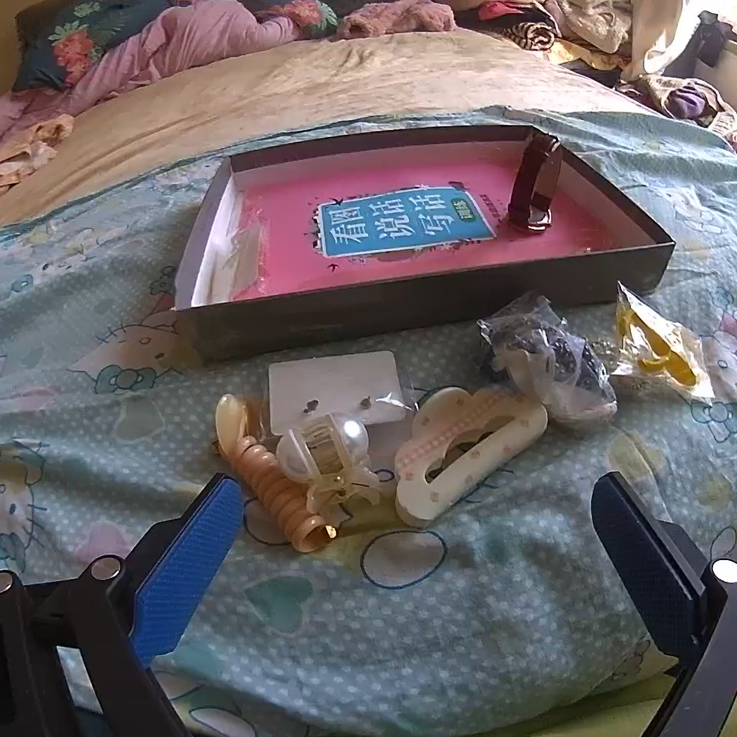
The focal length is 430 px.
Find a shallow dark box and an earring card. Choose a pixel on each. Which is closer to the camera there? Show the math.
Shallow dark box: pixel (415, 313), depth: about 22.8 cm
Earring card: pixel (337, 392), depth: about 20.6 cm
Depths: 20.6 < 22.8
Closer to the camera: earring card
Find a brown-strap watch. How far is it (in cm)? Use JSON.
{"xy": [533, 184], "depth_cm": 26.8}
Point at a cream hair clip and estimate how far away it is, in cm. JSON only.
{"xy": [464, 450], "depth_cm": 17.9}
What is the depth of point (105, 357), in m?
0.223
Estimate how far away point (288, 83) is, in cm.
68.5
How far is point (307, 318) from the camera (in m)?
0.211
